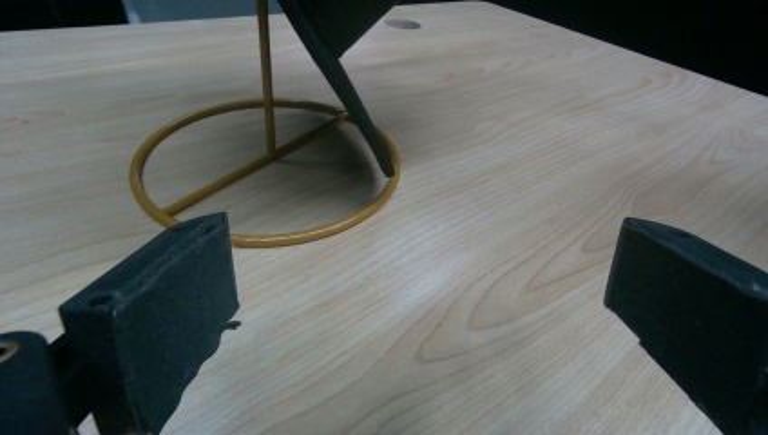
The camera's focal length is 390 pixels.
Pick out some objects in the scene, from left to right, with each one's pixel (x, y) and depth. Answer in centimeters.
black plastic object: [129, 348], 6.8 cm
black plastic object: [698, 309], 7.8 cm

